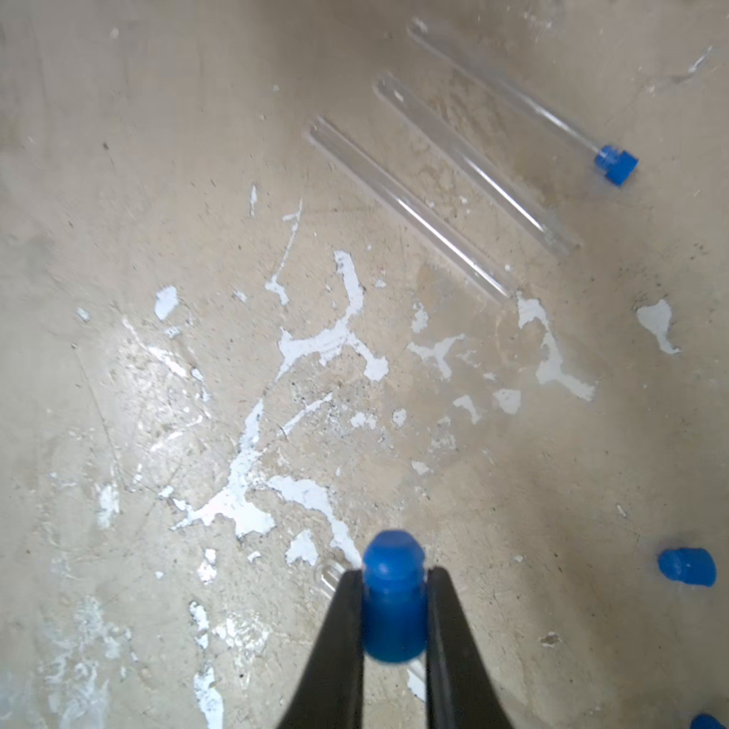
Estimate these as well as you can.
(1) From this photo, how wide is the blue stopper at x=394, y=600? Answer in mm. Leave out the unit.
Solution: 13
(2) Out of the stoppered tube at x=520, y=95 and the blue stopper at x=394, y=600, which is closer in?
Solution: blue stopper
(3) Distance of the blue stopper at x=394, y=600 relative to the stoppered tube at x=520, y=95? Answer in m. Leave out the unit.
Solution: 0.276
